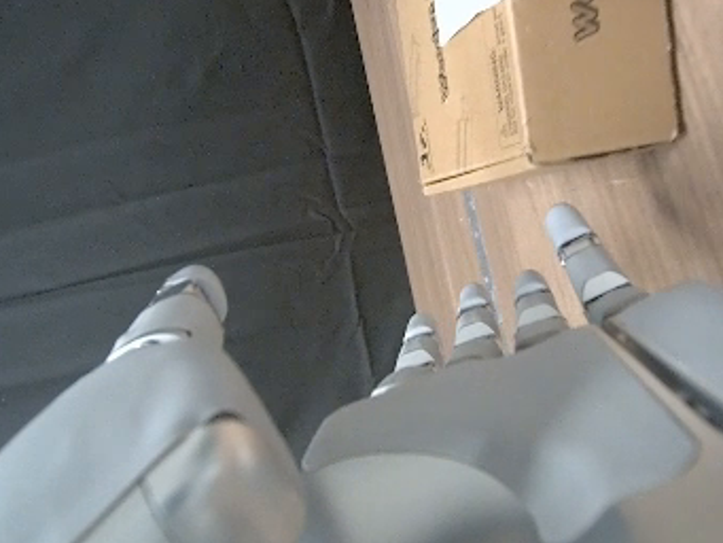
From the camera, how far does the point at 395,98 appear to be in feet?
1.893

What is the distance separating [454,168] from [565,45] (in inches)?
3.46

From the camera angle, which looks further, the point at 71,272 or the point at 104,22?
the point at 104,22

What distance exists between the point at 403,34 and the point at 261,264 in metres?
0.416

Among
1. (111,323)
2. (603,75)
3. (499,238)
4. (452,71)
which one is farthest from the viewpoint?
(111,323)

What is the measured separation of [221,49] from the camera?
2.270ft

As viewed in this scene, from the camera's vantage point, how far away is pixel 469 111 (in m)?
0.215

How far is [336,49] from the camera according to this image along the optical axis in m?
0.716

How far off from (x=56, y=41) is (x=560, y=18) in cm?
73.7

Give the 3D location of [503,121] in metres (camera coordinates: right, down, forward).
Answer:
(0.058, -0.056, 0.185)

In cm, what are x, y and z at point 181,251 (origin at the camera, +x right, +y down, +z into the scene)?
(-23.4, -2.6, 63.6)

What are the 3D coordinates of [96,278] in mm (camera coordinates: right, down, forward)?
(-332, 7, 619)

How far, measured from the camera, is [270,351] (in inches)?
24.94

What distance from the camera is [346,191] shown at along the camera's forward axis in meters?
0.682

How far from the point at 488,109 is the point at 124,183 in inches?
22.82

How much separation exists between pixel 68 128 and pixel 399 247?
0.469m

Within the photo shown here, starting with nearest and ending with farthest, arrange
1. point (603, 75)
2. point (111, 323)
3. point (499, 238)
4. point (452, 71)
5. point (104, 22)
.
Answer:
point (603, 75), point (452, 71), point (499, 238), point (111, 323), point (104, 22)

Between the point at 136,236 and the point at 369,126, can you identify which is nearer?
the point at 136,236

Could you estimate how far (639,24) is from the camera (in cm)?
17.5

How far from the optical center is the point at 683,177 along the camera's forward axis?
19.1 centimetres

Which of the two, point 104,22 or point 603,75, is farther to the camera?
point 104,22

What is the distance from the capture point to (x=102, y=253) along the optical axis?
0.624 m

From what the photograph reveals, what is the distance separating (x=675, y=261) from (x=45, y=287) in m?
0.668
